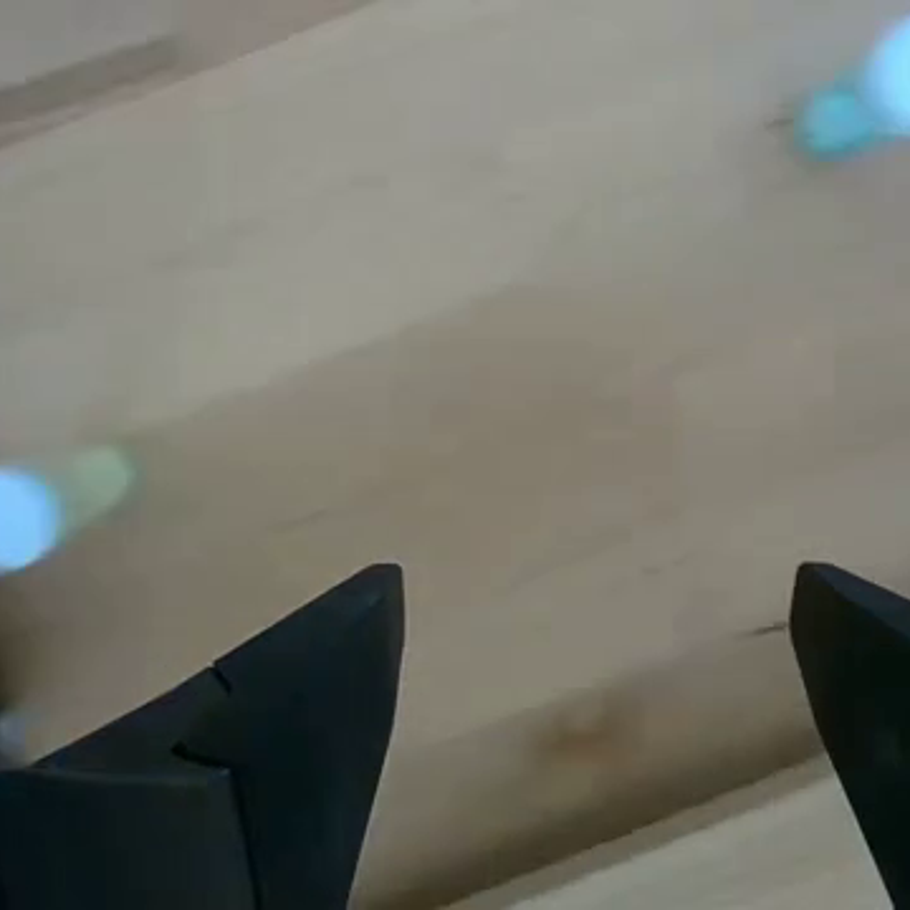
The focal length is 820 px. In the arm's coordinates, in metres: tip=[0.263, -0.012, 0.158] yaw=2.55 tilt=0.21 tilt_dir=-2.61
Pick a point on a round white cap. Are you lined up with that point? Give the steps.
Round white cap: pixel (1, 506)
Going straight down, the gripper lands at: (503, 437)
Offset right in the picture ≈ -0.137 m
Offset up in the picture ≈ -0.010 m
Picture right, in the arm's axes = (cos(yaw), sin(yaw)) = (cos(2.55), sin(2.55)) = (-0.830, 0.558)
Picture up, in the arm's axes = (-sin(yaw), cos(yaw)) = (-0.558, -0.830)
Move = offset right × picture right + offset up × picture up = -0.137 × (-0.830, 0.558) + (-0.010) × (-0.558, -0.830) = (0.119, -0.068) m
Target = tip + move = (0.263, -0.012) + (0.119, -0.068) = (0.382, -0.080) m
Distance to move = √(0.119² + (-0.068)²) = 0.137 m
Lined up (within 0.02 m)? 0.137 ≥ 0.02, so no
